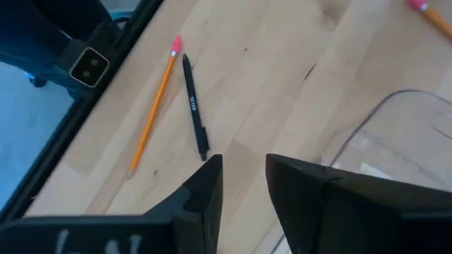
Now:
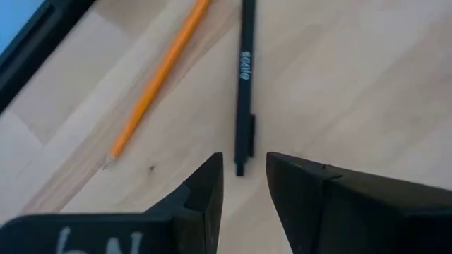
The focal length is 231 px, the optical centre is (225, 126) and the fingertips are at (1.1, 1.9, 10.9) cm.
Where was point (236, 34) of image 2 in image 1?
[185, 89]
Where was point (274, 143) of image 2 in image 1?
[218, 139]
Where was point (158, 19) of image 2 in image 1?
[144, 88]
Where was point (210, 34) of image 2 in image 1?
[172, 92]
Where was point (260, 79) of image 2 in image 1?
[203, 108]
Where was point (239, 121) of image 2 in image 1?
[197, 132]
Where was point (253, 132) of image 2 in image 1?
[206, 136]
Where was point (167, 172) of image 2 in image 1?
[164, 173]
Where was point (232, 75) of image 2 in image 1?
[187, 110]
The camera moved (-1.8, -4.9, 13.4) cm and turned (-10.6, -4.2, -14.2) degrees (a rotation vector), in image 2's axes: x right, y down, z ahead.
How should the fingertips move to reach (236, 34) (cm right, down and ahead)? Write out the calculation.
In image 1: (185, 89)
Lens distortion: small, but the parallax is too slight for a reliable depth
Estimated depth ~ 15.8 cm
Right of the camera = (x - centre x) * depth / focal length = (236 - 225) * 15.8 / 231 = 0.8 cm
Down from the camera = (y - centre y) * depth / focal length = (34 - 126) * 15.8 / 231 = -6.3 cm
Offset = (right, down, depth) - fingertips = (0.8, -6.3, 15.8) - (1.1, 1.9, 10.9) = (-0.3, -8.2, 4.9) cm
Is that point where the fingertips would close? no
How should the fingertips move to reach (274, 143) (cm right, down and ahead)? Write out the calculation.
In image 1: (218, 139)
Lens distortion: small
With the camera's turn undone = (218, 139) rotated by (10.6, 4.2, 14.2) degrees = (237, 96)
Parallax in y = 96 - 143 = -47 px
Pixels from centre = 96 - 126 = -30 px
Depth = (focal length * move down - pixels from centre * move ahead) / parallax = (231 * (-4.9) - (-30) * 13.4) / (-47) = (-1131.9 - (-402)) / (-47) = -729.9 / (-47) = 15.5 cm
Right of the camera = (x - centre x) * depth / focal length = (274 - 225) * 15.5 / 231 = 3.3 cm
Down from the camera = (y - centre y) * depth / focal length = (143 - 126) * 15.5 / 231 = 1.1 cm
Offset = (right, down, depth) - fingertips = (3.3, 1.1, 15.5) - (1.1, 1.9, 10.9) = (2.2, -0.8, 4.6) cm
Is that point where the fingertips would close? no
